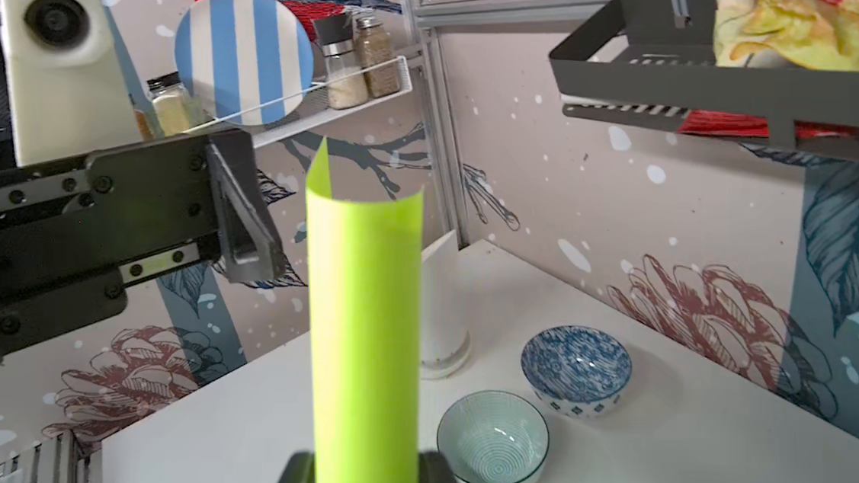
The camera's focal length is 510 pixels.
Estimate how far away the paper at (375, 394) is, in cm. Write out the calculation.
Actual size ≈ 1.6 cm
Edge pixels: (313, 394), (418, 394)
Size in the image = 418 − 313 = 105 px
Distance from the camera = focal length × actual size / size in the image = 510 × 1.6 / 105 = 7.8 cm
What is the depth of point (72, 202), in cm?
22.4
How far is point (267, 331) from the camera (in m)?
0.90
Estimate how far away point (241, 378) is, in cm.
78.8
